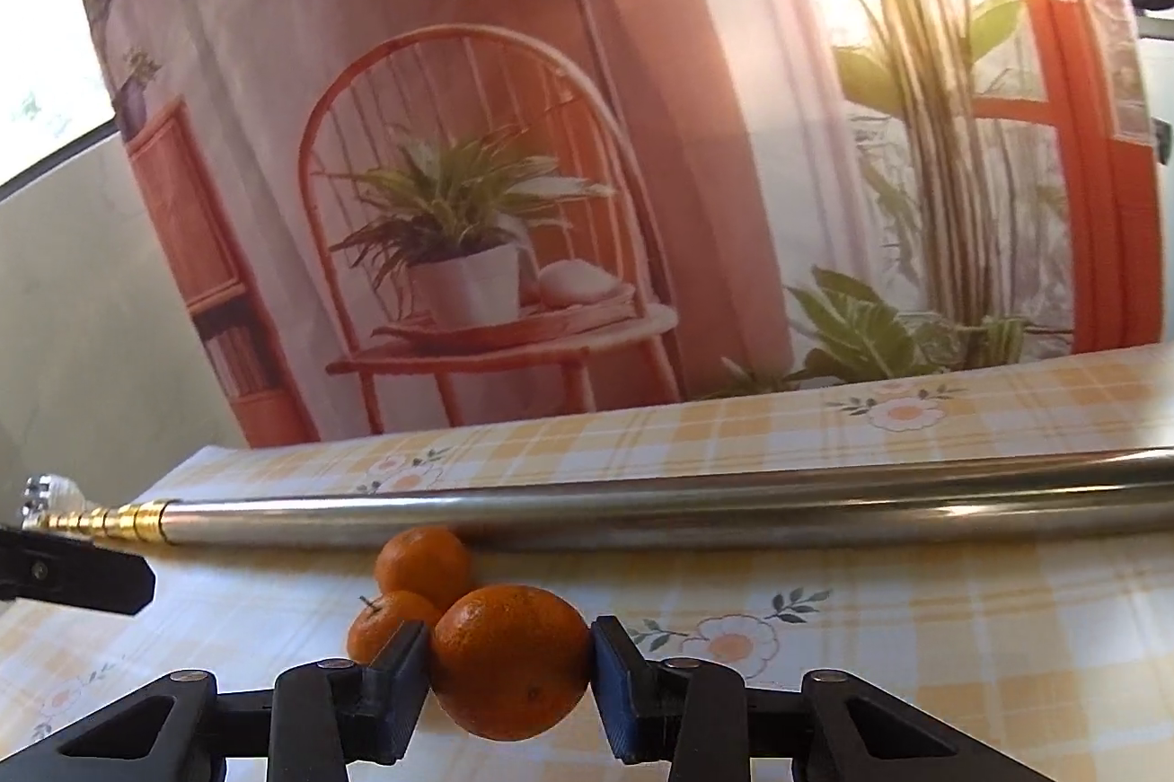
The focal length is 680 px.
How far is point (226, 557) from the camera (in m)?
0.367
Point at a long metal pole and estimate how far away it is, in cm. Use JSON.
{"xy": [1042, 511], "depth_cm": 16.9}
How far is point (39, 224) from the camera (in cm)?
102.4
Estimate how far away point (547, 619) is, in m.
0.135
